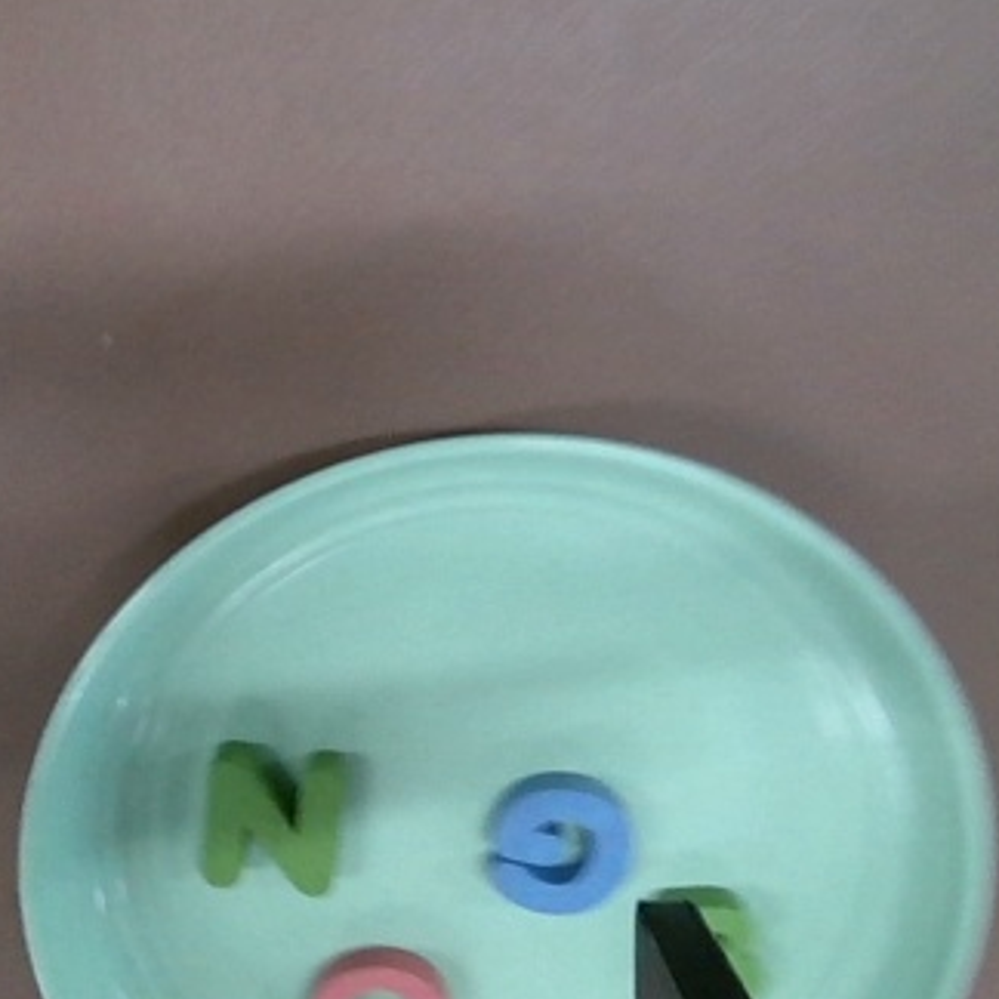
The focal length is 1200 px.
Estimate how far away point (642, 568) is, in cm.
24.6
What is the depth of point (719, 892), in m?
0.265
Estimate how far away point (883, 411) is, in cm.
24.3
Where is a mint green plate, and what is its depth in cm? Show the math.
Pixel: (790, 605)
Opposite edges: (23, 829), (994, 829)
Size in the image = 994 - 23 = 971 px
Physical size ≈ 19.6 cm
Depth = focal length × physical size / size in the image = 1200 × 19.6 / 971 = 24.2 cm
